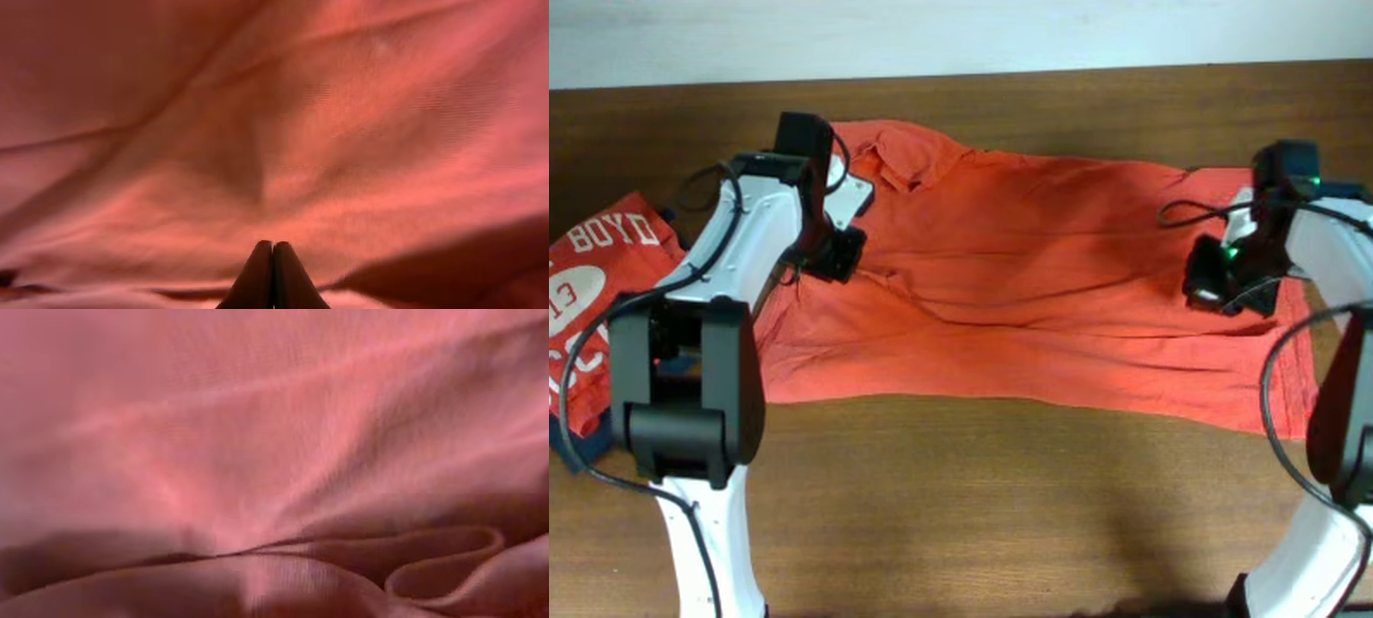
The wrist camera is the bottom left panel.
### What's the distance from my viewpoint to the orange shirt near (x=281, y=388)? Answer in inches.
Approximately 4.0 in.

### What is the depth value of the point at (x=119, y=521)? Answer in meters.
I'd estimate 0.105 m.

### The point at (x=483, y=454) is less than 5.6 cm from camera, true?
no

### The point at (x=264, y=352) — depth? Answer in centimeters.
9.8 cm or so.

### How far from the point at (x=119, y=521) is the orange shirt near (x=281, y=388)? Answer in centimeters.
The distance is about 4.4 cm.

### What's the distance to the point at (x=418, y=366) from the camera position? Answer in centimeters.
10.2 cm, roughly.

